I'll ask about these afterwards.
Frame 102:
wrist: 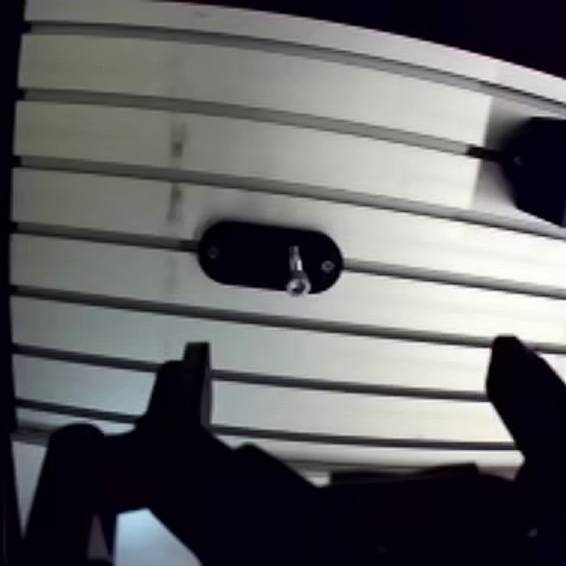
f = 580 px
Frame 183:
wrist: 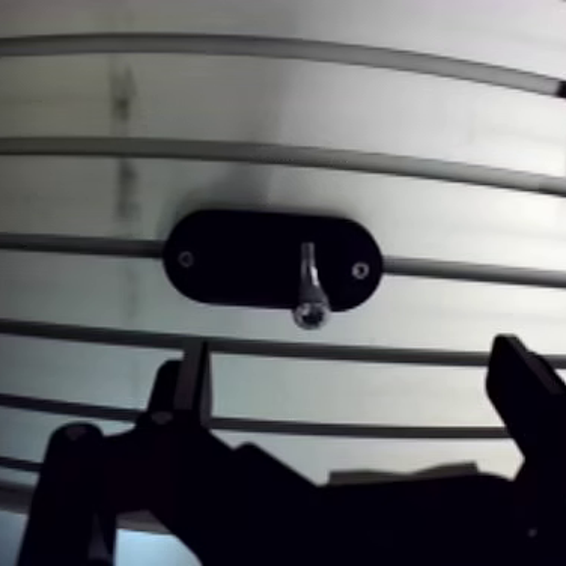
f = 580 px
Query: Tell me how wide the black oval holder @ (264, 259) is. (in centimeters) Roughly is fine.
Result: 4
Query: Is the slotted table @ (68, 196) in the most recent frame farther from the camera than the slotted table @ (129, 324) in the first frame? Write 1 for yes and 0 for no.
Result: 0
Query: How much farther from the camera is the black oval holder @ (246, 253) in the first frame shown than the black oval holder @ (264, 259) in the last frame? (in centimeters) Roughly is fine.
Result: 14
